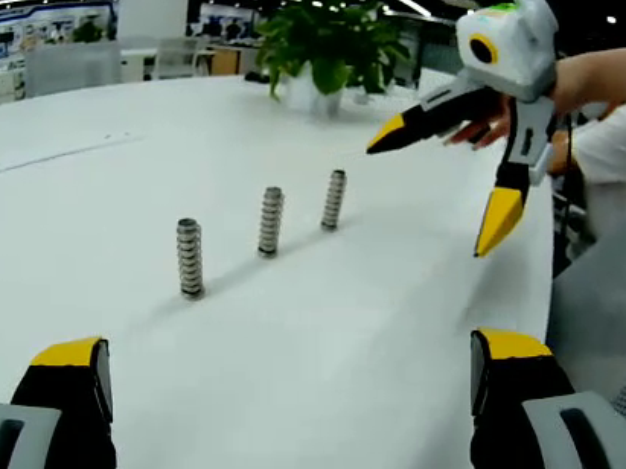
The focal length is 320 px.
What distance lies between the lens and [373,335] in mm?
211

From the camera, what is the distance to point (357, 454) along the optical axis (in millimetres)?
138

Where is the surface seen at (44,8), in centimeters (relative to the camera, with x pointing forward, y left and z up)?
(337.1, 511.4, 415.3)

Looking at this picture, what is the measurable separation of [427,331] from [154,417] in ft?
0.604

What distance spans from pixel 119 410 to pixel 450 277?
0.889 ft

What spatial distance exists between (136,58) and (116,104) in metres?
2.193

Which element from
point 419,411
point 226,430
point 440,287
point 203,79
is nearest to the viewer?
point 226,430

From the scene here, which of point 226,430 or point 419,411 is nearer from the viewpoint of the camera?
point 226,430

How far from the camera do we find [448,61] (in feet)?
16.028

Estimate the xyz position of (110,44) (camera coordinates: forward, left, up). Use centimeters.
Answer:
(99.9, 85.9, 78.6)

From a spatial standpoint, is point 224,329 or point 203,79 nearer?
point 224,329

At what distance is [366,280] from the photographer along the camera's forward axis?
25.8 cm

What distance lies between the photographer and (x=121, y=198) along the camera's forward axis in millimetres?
295

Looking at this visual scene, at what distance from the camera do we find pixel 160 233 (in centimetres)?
26.3

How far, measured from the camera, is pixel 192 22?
470.9 cm

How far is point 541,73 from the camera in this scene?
0.177 metres

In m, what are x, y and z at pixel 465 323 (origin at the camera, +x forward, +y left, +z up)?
(0.228, -0.119, -0.072)

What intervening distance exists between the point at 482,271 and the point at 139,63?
2.854m

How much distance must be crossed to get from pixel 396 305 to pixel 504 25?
8.82 inches

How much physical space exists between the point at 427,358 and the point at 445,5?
6.661m

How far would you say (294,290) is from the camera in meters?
0.237

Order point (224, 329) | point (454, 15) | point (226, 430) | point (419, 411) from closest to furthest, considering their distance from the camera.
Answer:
point (226, 430), point (419, 411), point (224, 329), point (454, 15)

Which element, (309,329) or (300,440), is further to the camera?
(309,329)
